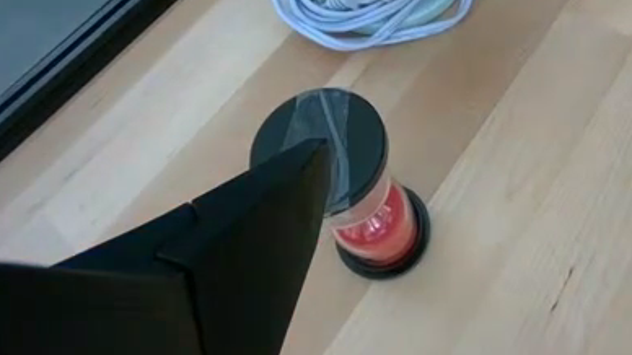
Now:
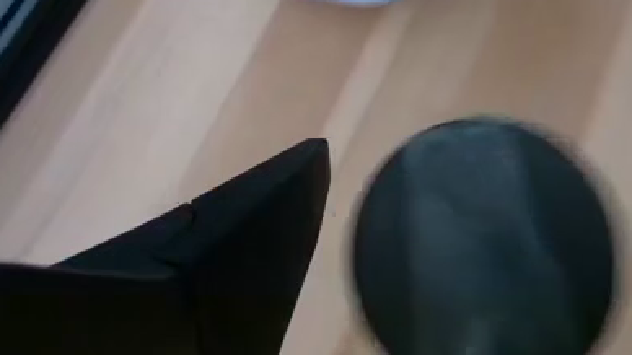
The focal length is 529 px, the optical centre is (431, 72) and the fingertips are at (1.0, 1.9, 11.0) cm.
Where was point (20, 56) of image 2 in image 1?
[92, 56]
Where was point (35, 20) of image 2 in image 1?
[119, 26]
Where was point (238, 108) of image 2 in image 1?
[235, 106]
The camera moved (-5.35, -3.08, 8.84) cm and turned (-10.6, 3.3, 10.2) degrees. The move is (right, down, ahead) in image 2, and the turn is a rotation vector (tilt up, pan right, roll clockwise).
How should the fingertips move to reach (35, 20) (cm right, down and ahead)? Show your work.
In image 1: (119, 26)
Lens distortion: small
Corrected for the turn = (119, 26) rotated by (10.6, -3.3, -10.2) degrees = (56, -15)
Shift in y = -15 - 20 = -35 px
Pixels from centre = -15 - 72 = -87 px
Depth = (focal length * move down - pixels from centre * move ahead) / shift = (529 * (-3.08) - (-87) * 8.84) / (-35) = (-1629.32 - (-769.08)) / (-35) = -860.24 / (-35) = 24.6 cm
Right of the camera ≈ -18.7 cm
Down from the camera ≈ -2.4 cm
Offset = (right, down, depth) - fingertips = (-18.7, -2.4, 24.6) - (1.0, 1.9, 11.0) = (-19.7, -4.3, 13.6) cm
Would the fingertips close on that exact spot? no
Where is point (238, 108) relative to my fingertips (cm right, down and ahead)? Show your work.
In image 1: (235, 106)
Lens distortion: small
Corrected for the turn = (235, 106) rotated by (10.6, -3.3, -10.2) degrees = (200, 46)
Shift in y = 46 - 108 = -62 px
Pixels from centre = 46 - 72 = -26 px
Depth = (focal length * move down - pixels from centre * move ahead) / shift = (529 * (-3.08) - (-26) * 8.84) / (-62) = (-1629.32 - (-229.84)) / (-62) = -1399.48 / (-62) = 22.6 cm
Right of the camera = (x - centre x) * depth / focal length = (238 - 431) * 22.6 / 529 = -8.2 cm
Down from the camera = (y - centre y) * depth / focal length = (108 - 72) * 22.6 / 529 = 1.5 cm
Offset = (right, down, depth) - fingertips = (-8.2, 1.5, 22.6) - (1.0, 1.9, 11.0) = (-9.2, -0.4, 11.6) cm
Would the fingertips close on that exact spot? no
